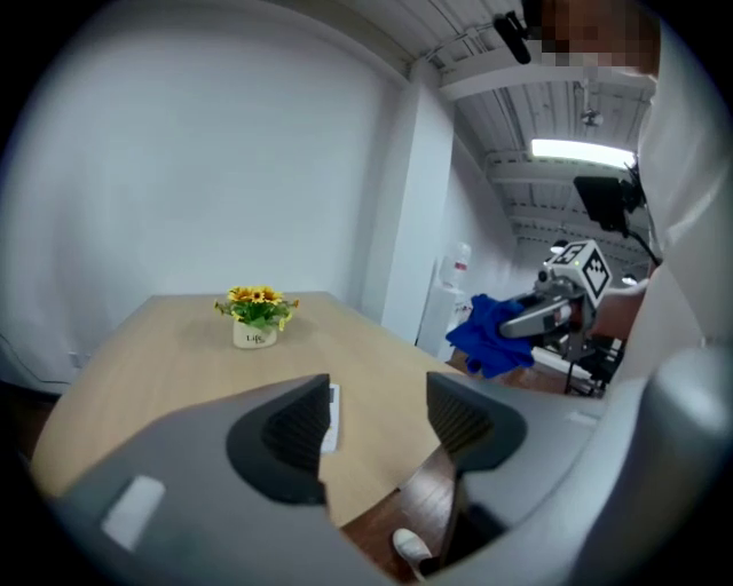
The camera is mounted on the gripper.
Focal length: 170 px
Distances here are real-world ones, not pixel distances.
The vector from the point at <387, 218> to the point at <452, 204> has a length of 1119 mm.
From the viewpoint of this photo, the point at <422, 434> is 258 mm away.
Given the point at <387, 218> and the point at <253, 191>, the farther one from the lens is the point at <387, 218>.
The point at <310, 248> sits 932 mm from the camera.
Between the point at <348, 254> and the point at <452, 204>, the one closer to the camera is the point at <348, 254>.
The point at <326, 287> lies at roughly 1056 mm from the camera.
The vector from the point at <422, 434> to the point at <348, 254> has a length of 993 mm.
